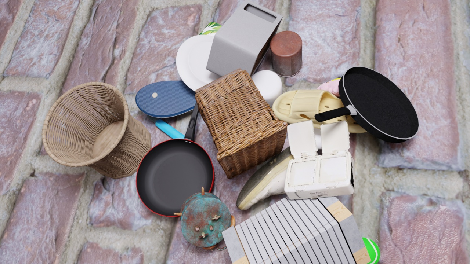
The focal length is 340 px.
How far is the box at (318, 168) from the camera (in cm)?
73.5
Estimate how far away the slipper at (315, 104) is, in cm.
85.8
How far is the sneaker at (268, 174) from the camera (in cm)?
84.1
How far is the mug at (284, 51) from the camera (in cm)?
96.2
